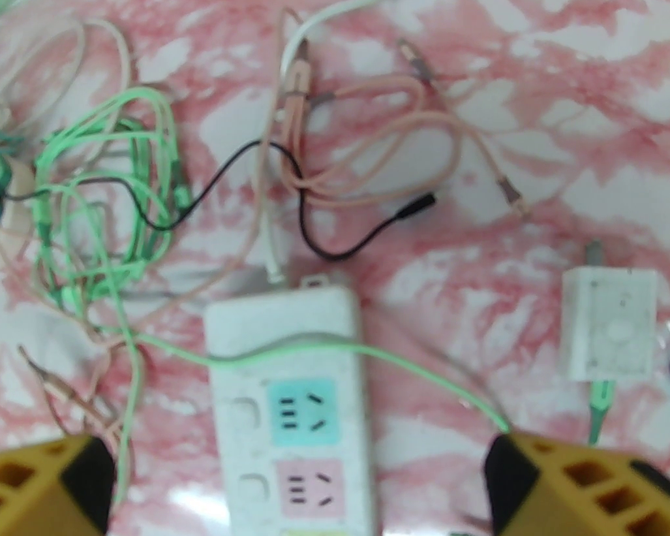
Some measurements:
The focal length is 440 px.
Could you estimate how far the spot at pixel (573, 22) is from the camera? In cm, please. Round it. Number only. 23
What distance separates the spot at pixel (507, 211) from the spot at pixel (257, 325)? In cm, please. Round it. Number only. 15
How far apart, point to point, are the spot at pixel (573, 22) and the spot at pixel (530, 474)? In cm, please. Round it. Number only. 30
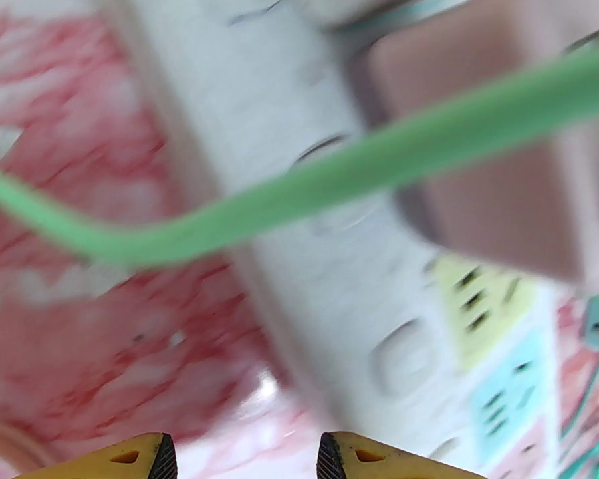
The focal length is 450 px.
Could you estimate how far the spot at pixel (501, 288) is from the camera? In cm, please. Round it. Number only. 11
What distance separates the spot at pixel (85, 403) from the spot at pixel (271, 474)? In cm, please. Round it. Number only. 6
How far apart, point to point, are the spot at pixel (482, 239) and the spot at pixel (75, 298)? In cm, please. Round it. Number only. 8
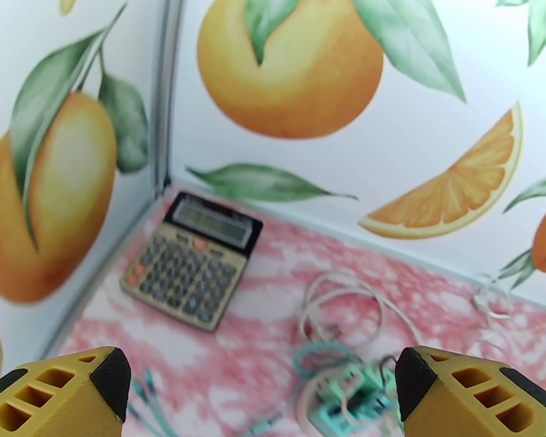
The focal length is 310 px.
Could you estimate how far the spot at pixel (63, 113) is from the camera? In cm, please. Round it. Number only. 28
What distance separates the spot at pixel (53, 269) from the spot at pixel (242, 133)? In cm, please. Round it. Number only. 36
How far apart, point to point, are the spot at pixel (159, 296) and the spot at pixel (470, 366)? In cm, please. Round it. Number only. 37
